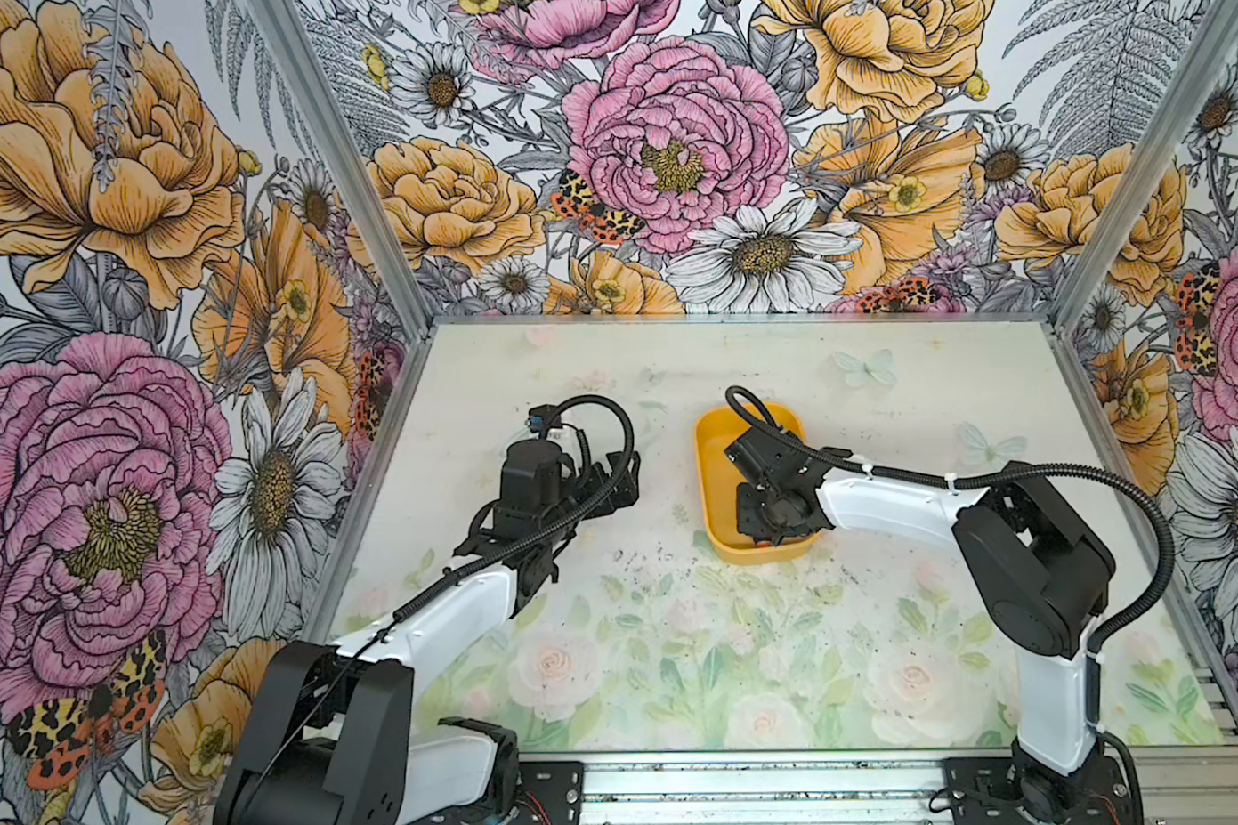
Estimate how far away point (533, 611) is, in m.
0.894
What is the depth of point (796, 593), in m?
0.913
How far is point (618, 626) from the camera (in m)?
0.882
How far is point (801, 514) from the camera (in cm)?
70.7
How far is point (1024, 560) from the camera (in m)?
0.514
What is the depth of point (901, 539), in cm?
97.7
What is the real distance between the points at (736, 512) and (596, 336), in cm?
48.4
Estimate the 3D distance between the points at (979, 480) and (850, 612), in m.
0.416
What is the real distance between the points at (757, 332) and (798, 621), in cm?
54.0
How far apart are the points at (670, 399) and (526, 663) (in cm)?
46.3
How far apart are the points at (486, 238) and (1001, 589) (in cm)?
96.1
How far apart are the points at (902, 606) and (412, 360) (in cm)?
94.5
